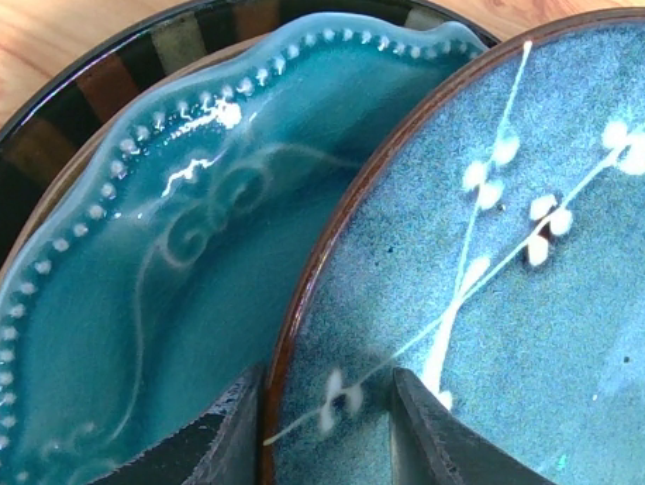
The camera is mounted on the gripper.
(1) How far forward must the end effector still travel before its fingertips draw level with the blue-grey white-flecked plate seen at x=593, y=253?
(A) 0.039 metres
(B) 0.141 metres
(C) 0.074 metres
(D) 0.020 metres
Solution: (A)
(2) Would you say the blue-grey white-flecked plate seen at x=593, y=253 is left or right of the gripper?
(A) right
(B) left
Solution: (A)
